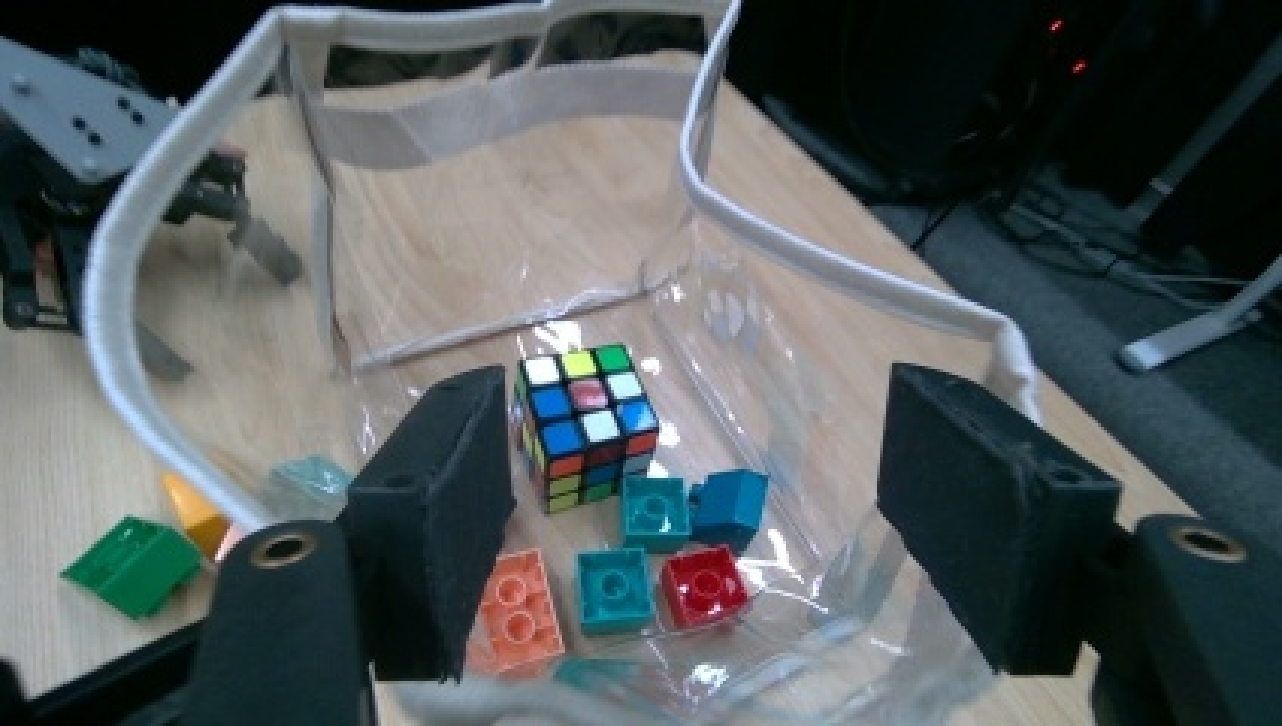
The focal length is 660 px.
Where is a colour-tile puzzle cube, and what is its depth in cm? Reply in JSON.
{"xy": [588, 425], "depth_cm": 29.9}
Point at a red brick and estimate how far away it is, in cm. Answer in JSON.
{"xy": [706, 585], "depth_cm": 30.0}
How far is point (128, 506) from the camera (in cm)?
30.0
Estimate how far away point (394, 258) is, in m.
0.429
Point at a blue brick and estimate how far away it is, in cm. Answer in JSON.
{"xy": [733, 503], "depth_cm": 31.8}
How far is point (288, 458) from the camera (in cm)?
32.9
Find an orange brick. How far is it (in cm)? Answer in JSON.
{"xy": [518, 606], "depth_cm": 27.9}
